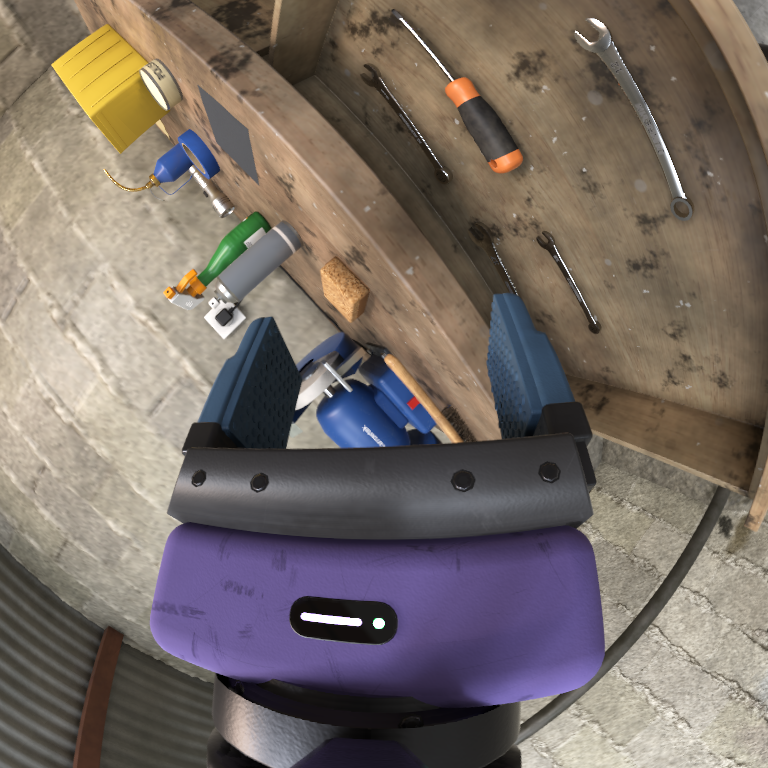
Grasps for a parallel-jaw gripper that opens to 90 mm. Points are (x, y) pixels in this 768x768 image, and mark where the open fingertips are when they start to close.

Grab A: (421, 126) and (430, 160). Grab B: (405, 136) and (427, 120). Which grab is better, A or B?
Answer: B

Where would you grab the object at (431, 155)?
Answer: [[401, 133], [424, 116]]

